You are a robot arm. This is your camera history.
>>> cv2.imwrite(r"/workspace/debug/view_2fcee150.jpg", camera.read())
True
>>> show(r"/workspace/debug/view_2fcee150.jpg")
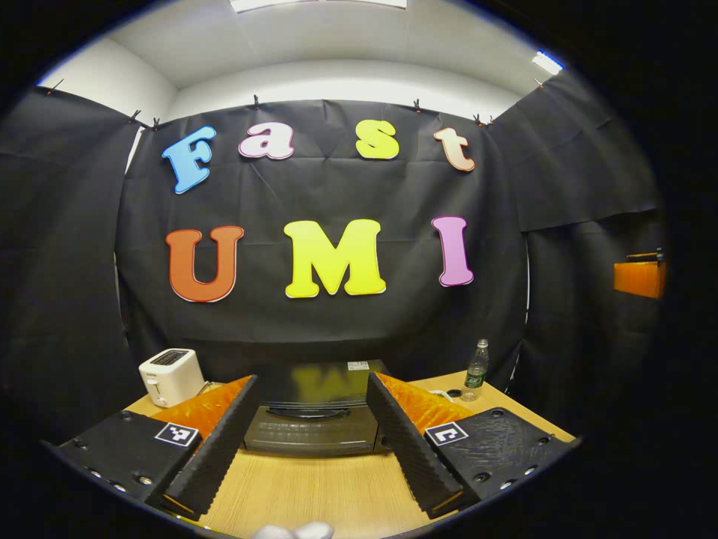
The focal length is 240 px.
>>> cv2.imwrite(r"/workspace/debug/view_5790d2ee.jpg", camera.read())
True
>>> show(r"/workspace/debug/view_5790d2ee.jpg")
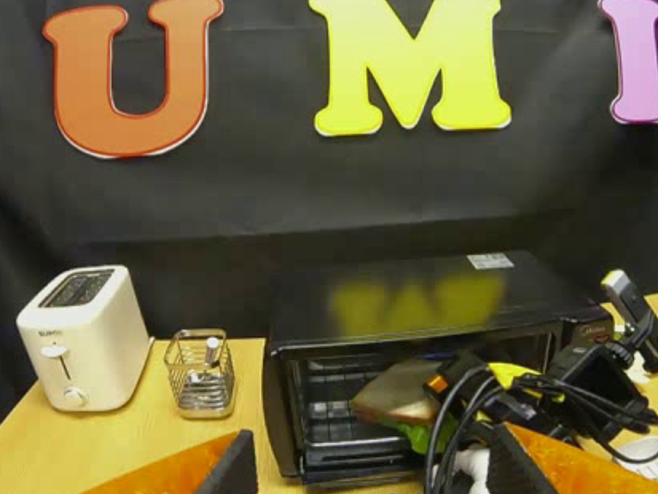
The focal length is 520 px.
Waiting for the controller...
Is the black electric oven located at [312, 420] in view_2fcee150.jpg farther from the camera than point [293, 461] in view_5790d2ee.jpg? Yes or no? no
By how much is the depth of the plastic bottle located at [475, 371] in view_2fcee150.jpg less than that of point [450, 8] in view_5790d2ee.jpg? 229 millimeters
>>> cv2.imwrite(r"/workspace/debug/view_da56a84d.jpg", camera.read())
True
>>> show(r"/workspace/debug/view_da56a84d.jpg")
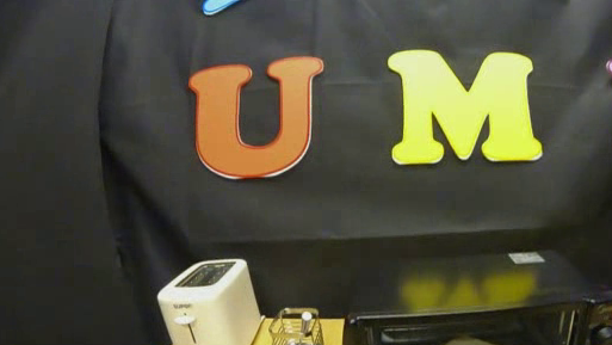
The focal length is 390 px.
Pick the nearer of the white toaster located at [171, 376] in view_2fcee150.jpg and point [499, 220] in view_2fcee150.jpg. the white toaster located at [171, 376] in view_2fcee150.jpg
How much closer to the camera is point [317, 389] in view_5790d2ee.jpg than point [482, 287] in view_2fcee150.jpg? 285 millimeters
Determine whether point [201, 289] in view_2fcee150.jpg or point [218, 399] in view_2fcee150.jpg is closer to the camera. point [218, 399] in view_2fcee150.jpg
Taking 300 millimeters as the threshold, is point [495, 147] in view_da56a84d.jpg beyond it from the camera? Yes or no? yes
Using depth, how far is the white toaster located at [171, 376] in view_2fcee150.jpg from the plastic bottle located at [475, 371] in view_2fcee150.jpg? 752 millimeters
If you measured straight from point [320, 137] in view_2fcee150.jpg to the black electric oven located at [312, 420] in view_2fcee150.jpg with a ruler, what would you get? 966 millimeters
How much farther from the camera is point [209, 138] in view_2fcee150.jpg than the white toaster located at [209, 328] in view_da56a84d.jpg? 160 millimeters
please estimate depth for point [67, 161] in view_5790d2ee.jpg 735 millimeters
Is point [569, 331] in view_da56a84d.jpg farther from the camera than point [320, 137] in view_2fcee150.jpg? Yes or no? no
